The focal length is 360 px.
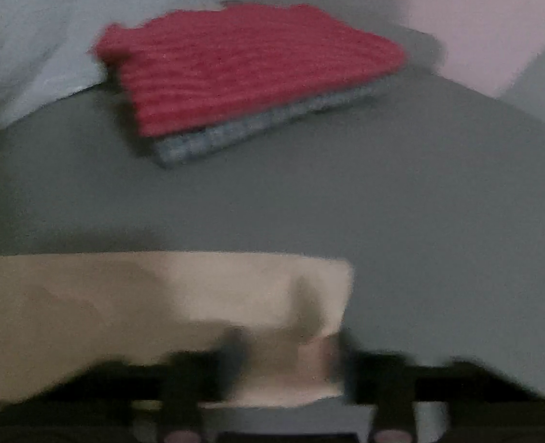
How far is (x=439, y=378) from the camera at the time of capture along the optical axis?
0.239 ft

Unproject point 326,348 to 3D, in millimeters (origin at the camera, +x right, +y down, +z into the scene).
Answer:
(22, 53, 143)

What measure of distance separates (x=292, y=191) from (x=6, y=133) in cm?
40.7

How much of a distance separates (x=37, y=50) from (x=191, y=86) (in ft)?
1.102

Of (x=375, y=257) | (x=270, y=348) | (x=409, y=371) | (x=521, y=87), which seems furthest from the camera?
(x=521, y=87)

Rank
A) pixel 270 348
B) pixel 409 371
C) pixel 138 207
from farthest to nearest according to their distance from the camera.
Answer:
pixel 138 207, pixel 270 348, pixel 409 371

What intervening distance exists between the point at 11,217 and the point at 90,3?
13.94 inches

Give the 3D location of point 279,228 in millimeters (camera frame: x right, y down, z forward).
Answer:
(4, 4, 200)

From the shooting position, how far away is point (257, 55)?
0.909 ft

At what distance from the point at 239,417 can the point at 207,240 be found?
0.102 m

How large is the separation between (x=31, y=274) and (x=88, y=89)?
1.124 ft

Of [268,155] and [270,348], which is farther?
[268,155]

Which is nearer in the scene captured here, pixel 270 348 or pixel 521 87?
pixel 270 348

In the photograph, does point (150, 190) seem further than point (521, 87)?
No

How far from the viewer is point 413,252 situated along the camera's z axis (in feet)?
0.592

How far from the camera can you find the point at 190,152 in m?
0.260

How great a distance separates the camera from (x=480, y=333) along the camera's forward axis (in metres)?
0.140

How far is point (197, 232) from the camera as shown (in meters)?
0.203

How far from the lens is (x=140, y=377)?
0.252 ft

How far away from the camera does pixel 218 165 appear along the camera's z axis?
252mm

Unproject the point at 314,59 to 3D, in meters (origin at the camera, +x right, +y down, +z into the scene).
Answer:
(0.035, -0.141, 0.286)

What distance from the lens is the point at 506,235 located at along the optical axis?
0.607 feet

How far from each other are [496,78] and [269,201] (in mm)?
328
